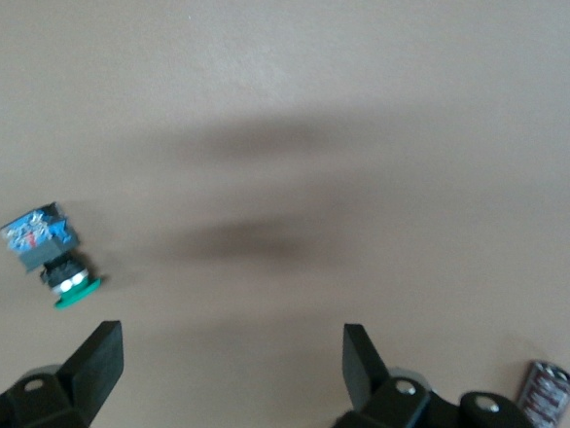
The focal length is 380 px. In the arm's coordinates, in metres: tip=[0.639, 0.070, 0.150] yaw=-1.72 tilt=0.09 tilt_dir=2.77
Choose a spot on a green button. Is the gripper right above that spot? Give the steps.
Green button: pixel (50, 253)
Spot straight below the gripper: (249, 231)
Error right in the picture: about -0.151 m
Error up in the picture: about -0.009 m
Picture right, in the arm's axes = (cos(yaw), sin(yaw)) = (cos(-1.72), sin(-1.72)) = (-0.149, -0.989)
Picture up, in the arm's axes = (-sin(yaw), cos(yaw)) = (0.989, -0.149)
Move = error right * picture right + error up * picture up = -0.151 * (-0.149, -0.989) + (-0.009) * (0.989, -0.149) = (0.014, 0.151) m
Goal = tip + move = (0.639, 0.070) + (0.014, 0.151) = (0.653, 0.221) m
Distance to move = sqrt(0.014^2 + 0.151^2) = 0.152 m
Lined up (within 0.02 m)? 0.152 >= 0.02, so no
